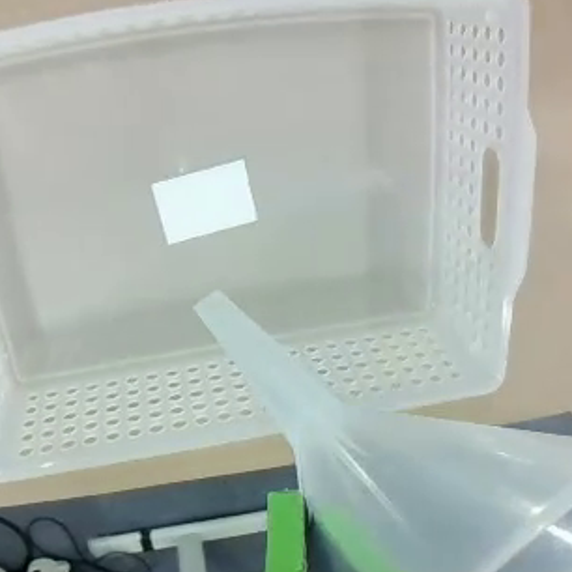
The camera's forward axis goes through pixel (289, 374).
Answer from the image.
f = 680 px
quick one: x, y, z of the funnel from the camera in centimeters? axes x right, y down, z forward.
(2.7, 2.7, 12.4)
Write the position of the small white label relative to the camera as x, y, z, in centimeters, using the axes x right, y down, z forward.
(-4.3, -9.2, 35.0)
